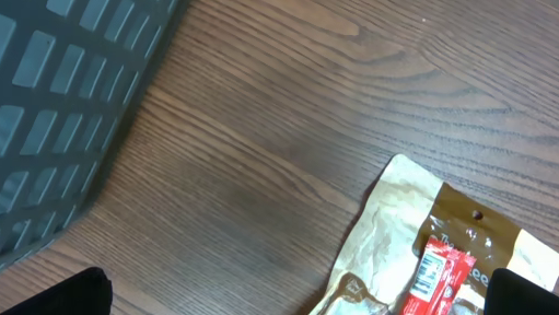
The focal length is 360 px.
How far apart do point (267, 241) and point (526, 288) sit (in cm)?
23.1

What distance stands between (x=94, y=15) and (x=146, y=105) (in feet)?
0.413

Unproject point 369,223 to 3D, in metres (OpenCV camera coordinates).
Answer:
(0.072, 0.053, 0.284)

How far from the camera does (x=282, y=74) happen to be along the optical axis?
292mm

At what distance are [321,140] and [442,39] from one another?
0.407ft

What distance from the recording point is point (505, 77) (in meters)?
0.269

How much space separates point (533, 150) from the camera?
26.7 cm

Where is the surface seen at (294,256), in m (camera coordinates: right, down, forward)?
(0.013, 0.082, 0.292)

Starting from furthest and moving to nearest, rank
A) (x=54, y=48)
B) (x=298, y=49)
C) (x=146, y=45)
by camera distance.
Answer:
(x=298, y=49) → (x=146, y=45) → (x=54, y=48)

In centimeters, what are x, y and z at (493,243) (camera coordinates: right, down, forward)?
(16.2, 6.5, 26.0)

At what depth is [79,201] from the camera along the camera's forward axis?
268 millimetres

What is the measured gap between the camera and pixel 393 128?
0.281 metres

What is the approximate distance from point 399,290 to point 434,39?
7.73 inches

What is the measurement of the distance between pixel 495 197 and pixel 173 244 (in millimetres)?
265

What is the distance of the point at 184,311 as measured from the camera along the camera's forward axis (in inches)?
12.00

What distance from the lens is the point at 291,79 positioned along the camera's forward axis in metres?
0.291

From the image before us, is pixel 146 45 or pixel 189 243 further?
pixel 189 243

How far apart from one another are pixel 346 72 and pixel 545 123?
159 mm

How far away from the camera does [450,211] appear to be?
0.268 metres

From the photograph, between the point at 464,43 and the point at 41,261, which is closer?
the point at 464,43

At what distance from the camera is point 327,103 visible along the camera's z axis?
0.287 meters

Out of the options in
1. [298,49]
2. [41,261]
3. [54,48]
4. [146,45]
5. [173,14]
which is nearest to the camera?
[54,48]

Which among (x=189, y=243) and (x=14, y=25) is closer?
(x=14, y=25)
